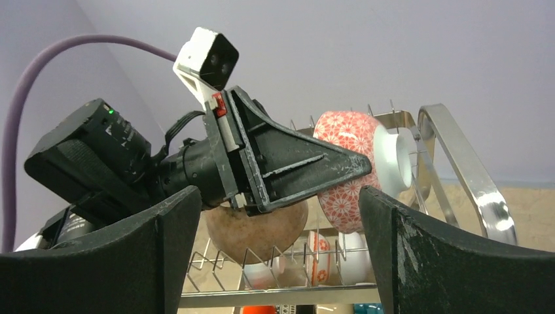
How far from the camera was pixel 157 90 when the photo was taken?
0.899 m

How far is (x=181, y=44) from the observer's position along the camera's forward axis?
0.742m

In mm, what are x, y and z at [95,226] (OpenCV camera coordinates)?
(-150, 51, 226)

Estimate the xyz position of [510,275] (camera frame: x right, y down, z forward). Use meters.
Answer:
(0.042, 0.021, 0.052)

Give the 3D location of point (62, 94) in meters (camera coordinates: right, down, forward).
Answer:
(-0.578, -0.177, 0.736)

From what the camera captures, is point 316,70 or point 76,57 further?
point 76,57

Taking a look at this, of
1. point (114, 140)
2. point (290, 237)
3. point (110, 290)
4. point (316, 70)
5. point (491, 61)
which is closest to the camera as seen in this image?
point (110, 290)

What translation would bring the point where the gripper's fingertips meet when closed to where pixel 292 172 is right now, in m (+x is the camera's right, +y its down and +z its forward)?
(0.009, -0.007, 0.062)

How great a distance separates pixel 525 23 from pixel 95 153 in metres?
0.655

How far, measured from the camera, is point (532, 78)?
0.530 m

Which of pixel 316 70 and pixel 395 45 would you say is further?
pixel 316 70

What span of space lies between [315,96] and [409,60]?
0.226 metres

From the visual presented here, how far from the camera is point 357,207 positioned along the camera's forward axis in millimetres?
213

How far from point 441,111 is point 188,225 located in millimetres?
279

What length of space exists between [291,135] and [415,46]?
47.8 centimetres

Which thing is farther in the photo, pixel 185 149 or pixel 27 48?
pixel 27 48

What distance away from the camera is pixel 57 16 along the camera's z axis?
72.5cm

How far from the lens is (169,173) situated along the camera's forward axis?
0.748 feet

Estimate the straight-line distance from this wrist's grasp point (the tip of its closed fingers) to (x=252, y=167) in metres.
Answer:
0.060

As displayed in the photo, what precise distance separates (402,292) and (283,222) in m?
0.217

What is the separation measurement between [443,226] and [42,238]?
310 mm

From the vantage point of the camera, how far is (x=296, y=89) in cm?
71.8

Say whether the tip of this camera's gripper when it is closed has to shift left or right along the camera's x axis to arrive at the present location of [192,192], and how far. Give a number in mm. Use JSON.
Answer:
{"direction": "left", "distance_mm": 41}

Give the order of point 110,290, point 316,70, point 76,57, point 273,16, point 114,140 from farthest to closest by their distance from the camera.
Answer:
point 76,57
point 316,70
point 273,16
point 114,140
point 110,290

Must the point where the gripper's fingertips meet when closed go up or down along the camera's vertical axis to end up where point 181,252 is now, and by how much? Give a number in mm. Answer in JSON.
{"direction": "down", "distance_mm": 23}

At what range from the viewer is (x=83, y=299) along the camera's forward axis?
0.062m

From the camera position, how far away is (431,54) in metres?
0.560
